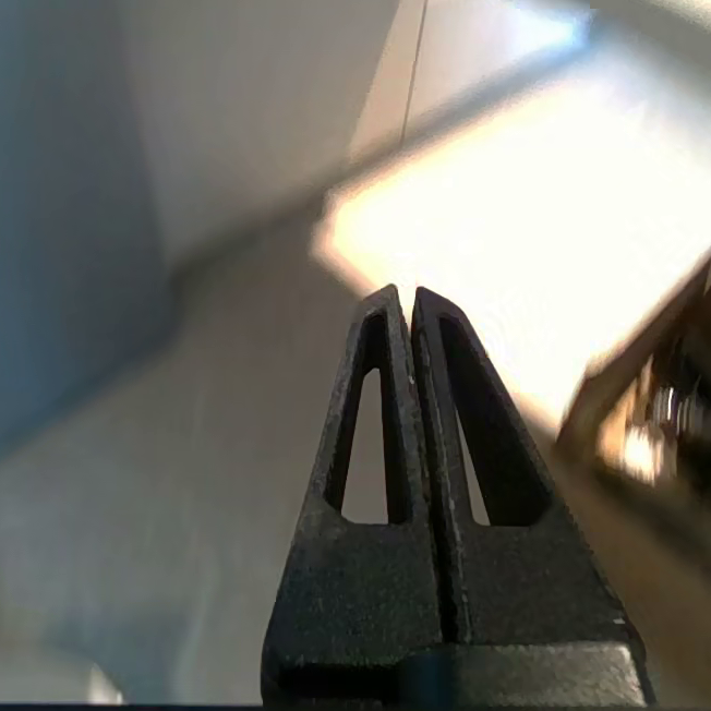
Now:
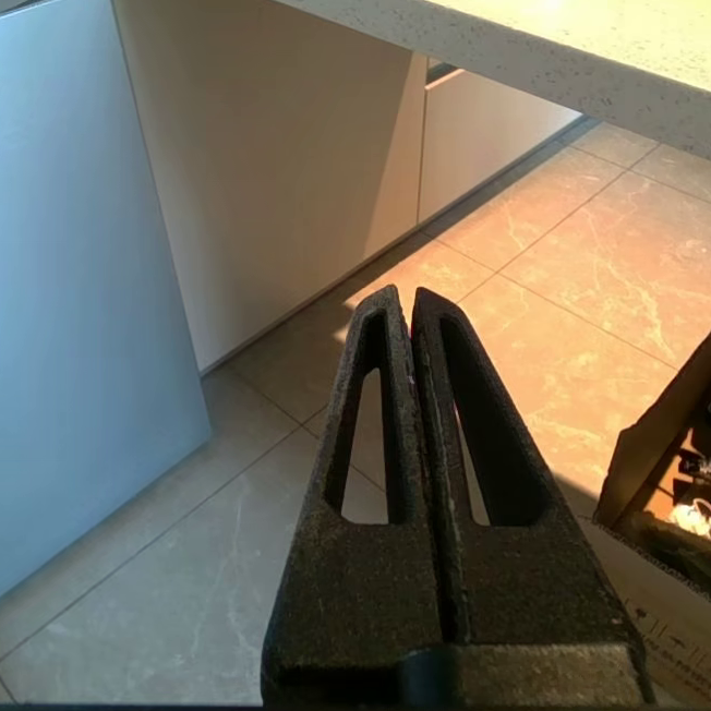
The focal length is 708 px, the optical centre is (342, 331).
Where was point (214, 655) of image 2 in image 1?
[170, 536]
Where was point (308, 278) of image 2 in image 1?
[288, 174]
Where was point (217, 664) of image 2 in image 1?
[169, 548]
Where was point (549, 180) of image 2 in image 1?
[545, 95]
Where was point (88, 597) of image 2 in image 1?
[44, 474]
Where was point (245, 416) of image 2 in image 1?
[213, 309]
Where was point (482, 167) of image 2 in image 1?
[479, 74]
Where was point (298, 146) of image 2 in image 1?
[290, 31]
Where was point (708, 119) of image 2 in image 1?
out of view
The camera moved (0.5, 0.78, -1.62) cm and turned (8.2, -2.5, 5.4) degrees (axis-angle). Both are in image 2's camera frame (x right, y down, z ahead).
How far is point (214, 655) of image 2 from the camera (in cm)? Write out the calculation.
Match in image 1: (170, 536)
Lens distortion: small
Without the rotation = (170, 536) rotated by (-8.2, 2.5, -5.4) degrees = (220, 664)
Disparity in y = 664 - 655 = 9 px, too small to triangulate
Estimated depth: about 98.7 cm
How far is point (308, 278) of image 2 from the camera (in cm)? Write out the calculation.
Match in image 1: (288, 174)
Lens distortion: small
Without the rotation = (288, 174) rotated by (-8.2, 2.5, -5.4) degrees = (310, 282)
Disparity in y = 282 - 278 = 4 px, too small to triangulate
Estimated depth: about 132.1 cm
